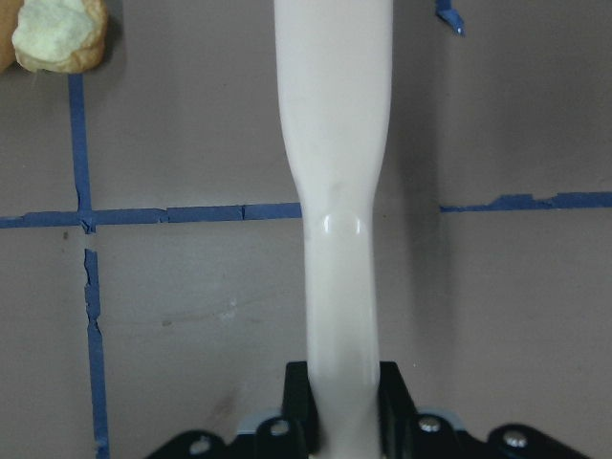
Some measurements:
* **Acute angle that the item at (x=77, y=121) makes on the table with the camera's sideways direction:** 86°
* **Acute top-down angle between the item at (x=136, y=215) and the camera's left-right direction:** 0°
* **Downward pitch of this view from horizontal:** 86°
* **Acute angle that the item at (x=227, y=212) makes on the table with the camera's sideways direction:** 2°
